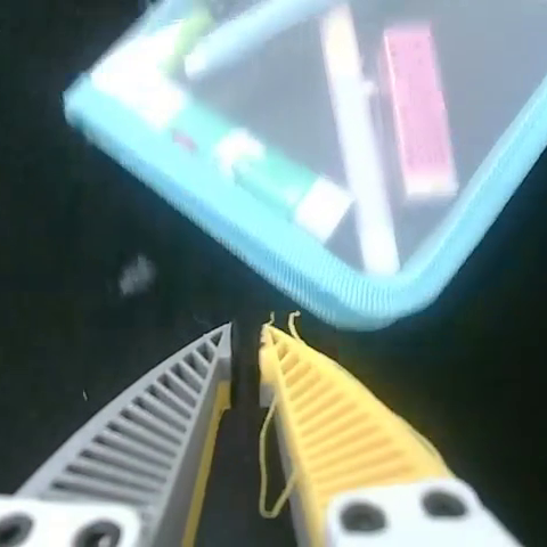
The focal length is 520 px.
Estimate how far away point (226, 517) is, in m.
0.149
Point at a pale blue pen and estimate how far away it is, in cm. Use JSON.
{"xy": [260, 27], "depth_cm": 18.5}
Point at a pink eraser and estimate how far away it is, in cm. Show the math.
Position in the image: (409, 67)
Endpoints: (392, 117), (446, 107)
Span in pixels = √((446 − 392)² + (117 − 107)²) = 55 px
Real span ≈ 1.8 cm
Distance from the camera = focal length × real span ÷ span in pixels = 520 × 1.8 ÷ 55 = 17.0 cm
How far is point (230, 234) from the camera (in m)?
0.159
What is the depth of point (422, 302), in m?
0.151
